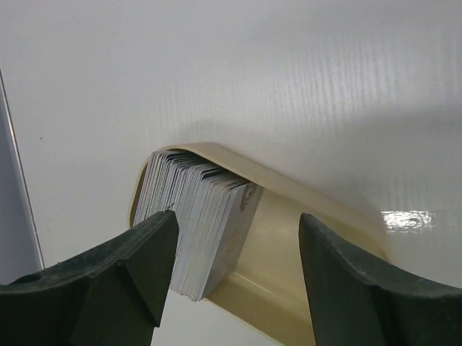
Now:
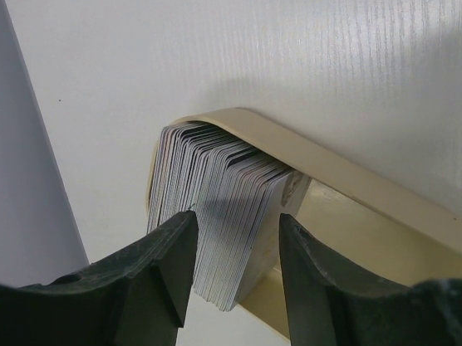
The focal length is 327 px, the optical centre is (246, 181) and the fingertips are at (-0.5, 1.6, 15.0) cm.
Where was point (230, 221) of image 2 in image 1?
[202, 222]
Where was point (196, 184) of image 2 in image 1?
[177, 193]
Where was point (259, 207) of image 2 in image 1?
[225, 210]
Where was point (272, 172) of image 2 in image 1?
[234, 183]
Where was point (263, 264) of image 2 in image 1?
[227, 261]
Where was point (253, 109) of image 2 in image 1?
[216, 143]
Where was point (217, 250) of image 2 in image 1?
[190, 249]
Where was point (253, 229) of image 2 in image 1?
[220, 229]
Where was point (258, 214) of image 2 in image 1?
[224, 216]
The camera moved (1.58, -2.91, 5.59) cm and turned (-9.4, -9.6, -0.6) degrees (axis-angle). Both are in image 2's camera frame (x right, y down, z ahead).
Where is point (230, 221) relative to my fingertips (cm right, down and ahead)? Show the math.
Same point in image 1: (202, 222)
Lens distortion: small
With the camera's turn undone = (202, 222) rotated by (9.4, 9.6, 0.6) degrees = (257, 168)
Disparity in y = 168 - 221 = -53 px
Pixels from centre = 168 - 181 = -13 px
Depth = (focal length * move down - pixels from centre * move ahead) / disparity = (327 * (-2.91) - (-13) * 5.59) / (-53) = (-951.57 - (-72.67)) / (-53) = -878.9 / (-53) = 16.6 cm
Right of the camera = (x - centre x) * depth / focal length = (230 - 246) * 16.6 / 327 = -0.8 cm
Down from the camera = (y - centre y) * depth / focal length = (221 - 181) * 16.6 / 327 = 2.0 cm
Offset = (right, down, depth) - fingertips = (-0.8, 2.0, 16.6) - (-0.5, 1.6, 15.0) = (-0.3, 0.4, 1.6) cm
Between the fingers? maybe
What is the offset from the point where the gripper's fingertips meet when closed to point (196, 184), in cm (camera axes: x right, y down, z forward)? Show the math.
Same point in image 1: (177, 193)
Lens distortion: small
With the camera's turn undone = (177, 193) rotated by (9.4, 9.6, 0.6) degrees = (233, 139)
Disparity in y = 139 - 184 = -45 px
Pixels from centre = 139 - 181 = -42 px
Depth = (focal length * move down - pixels from centre * move ahead) / disparity = (327 * (-2.91) - (-42) * 5.59) / (-45) = (-951.57 - (-234.78)) / (-45) = -716.79 / (-45) = 15.9 cm
Right of the camera = (x - centre x) * depth / focal length = (196 - 246) * 15.9 / 327 = -2.4 cm
Down from the camera = (y - centre y) * depth / focal length = (184 - 181) * 15.9 / 327 = 0.1 cm
Offset = (right, down, depth) - fingertips = (-2.4, 0.1, 15.9) - (-0.5, 1.6, 15.0) = (-1.9, -1.5, 0.9) cm
Between the fingers? no
